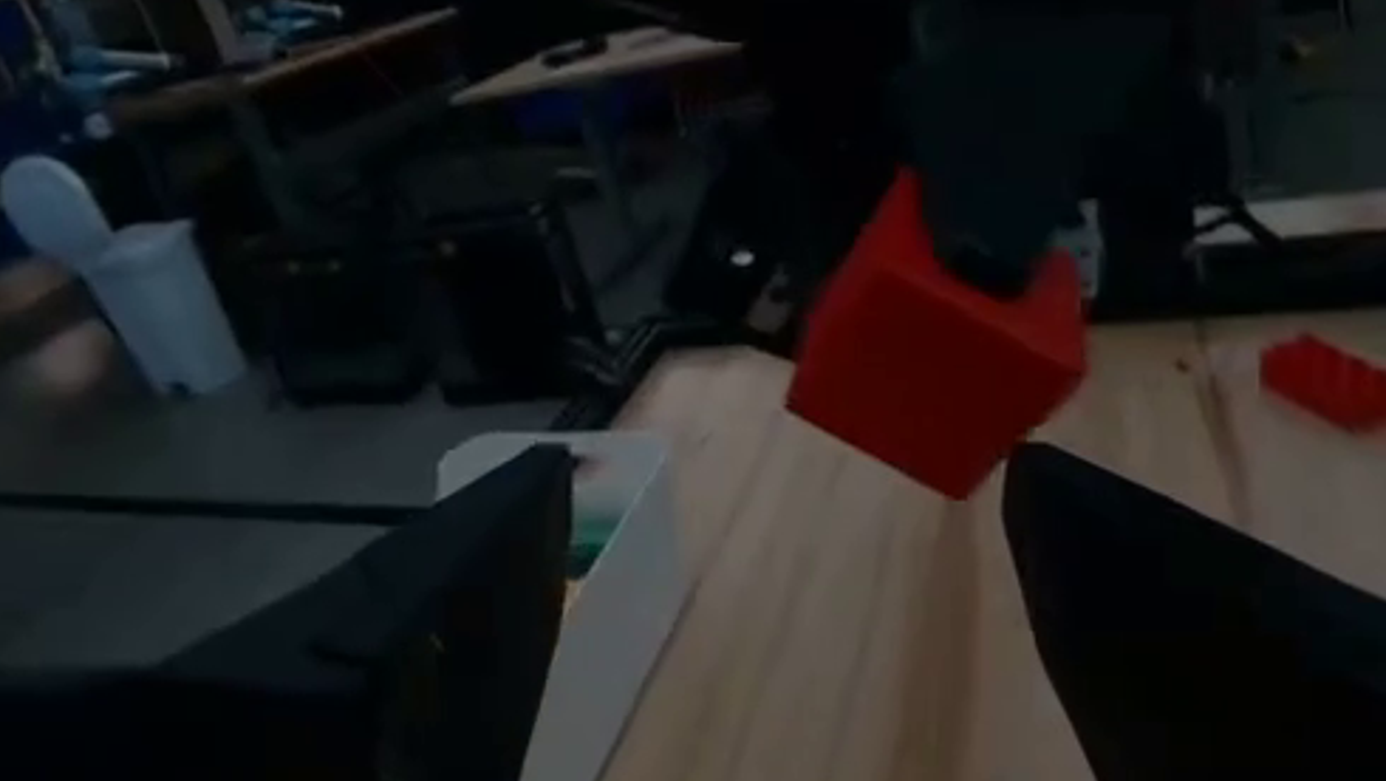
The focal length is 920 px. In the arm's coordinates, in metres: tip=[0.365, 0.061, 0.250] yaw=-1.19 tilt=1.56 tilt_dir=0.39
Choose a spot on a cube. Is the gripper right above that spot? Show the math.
Cube: at (937, 340)
Going straight down, the gripper lands: below the picture
Offset right in the picture ≈ 0.019 m
Offset up in the picture ≈ 0.013 m
Picture right, in the arm's axes = (cos(yaw), sin(yaw)) = (cos(-1.19), sin(-1.19)) = (0.372, -0.928)
Picture up, in the arm's axes = (-sin(yaw), cos(yaw)) = (0.928, 0.372)
Move = offset right · picture right + offset up · picture up = 0.019 · (0.372, -0.928) + 0.013 · (0.928, 0.372) = (0.019, -0.013) m
New position = tip + move = (0.365, 0.061) + (0.019, -0.013) = (0.384, 0.048) m
Length of the move = √(0.019² + (-0.013)²) = 0.023 m
Lined up (within 0.02 m)? 0.023 ≥ 0.02, so no
